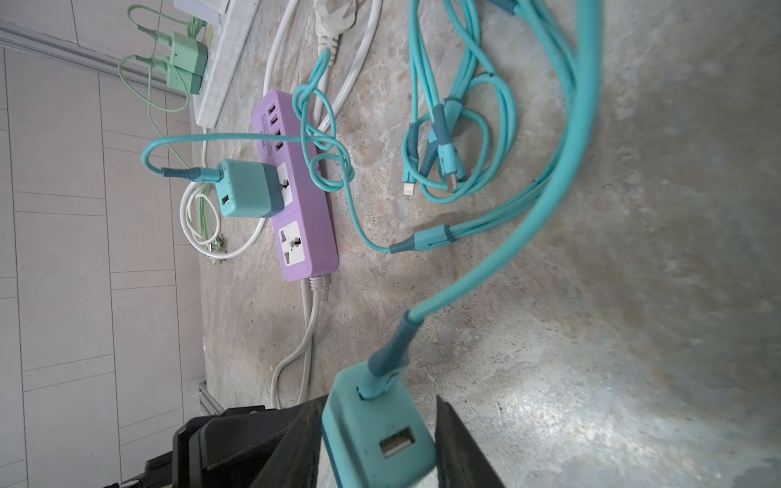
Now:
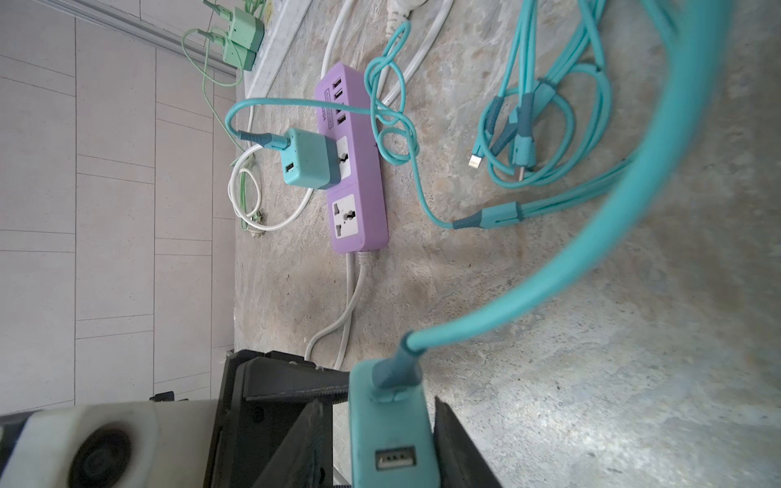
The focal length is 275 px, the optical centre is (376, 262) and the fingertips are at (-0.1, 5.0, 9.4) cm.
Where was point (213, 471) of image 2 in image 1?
out of view
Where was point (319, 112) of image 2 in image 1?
[254, 140]
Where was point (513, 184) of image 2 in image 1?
[448, 198]
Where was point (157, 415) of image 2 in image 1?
out of view
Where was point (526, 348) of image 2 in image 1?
[469, 370]
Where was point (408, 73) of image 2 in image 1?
[341, 96]
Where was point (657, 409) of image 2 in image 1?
[587, 426]
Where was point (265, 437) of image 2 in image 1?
out of view
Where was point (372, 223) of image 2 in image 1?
[319, 248]
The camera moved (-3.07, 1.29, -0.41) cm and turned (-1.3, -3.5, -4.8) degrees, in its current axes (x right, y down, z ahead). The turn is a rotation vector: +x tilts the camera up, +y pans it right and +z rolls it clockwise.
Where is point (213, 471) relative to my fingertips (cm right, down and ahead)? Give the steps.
Match in image 1: out of view, so can't triangulate
Depth by eye ≈ 13.3 cm
Right of the camera ≈ -7.9 cm
Down from the camera ≈ 9.5 cm
From the fingertips = (right, down, depth) - fingertips = (-7.9, 9.5, 13.3) - (-0.1, 5.0, 9.4) = (-7.8, 4.5, 3.9) cm
Is that point where the fingertips would close? no
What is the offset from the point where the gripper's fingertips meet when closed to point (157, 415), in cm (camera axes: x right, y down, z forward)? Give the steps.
Match in image 1: out of view, so can't triangulate
Depth by eye ≈ 11.8 cm
Right of the camera ≈ -9.4 cm
Down from the camera ≈ 6.1 cm
From the fingertips = (right, down, depth) - fingertips = (-9.4, 6.1, 11.8) - (-0.1, 5.0, 9.4) = (-9.3, 1.1, 2.4) cm
Is that point where the fingertips would close? no
